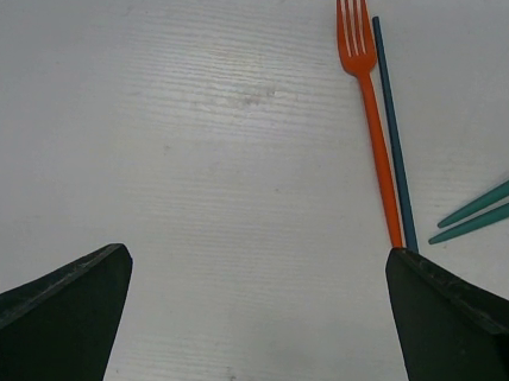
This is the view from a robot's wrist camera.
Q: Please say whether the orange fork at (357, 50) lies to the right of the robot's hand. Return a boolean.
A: true
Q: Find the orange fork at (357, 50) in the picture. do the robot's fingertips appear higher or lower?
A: lower
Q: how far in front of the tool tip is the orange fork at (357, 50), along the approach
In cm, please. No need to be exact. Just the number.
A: 18
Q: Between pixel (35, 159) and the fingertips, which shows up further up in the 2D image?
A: pixel (35, 159)
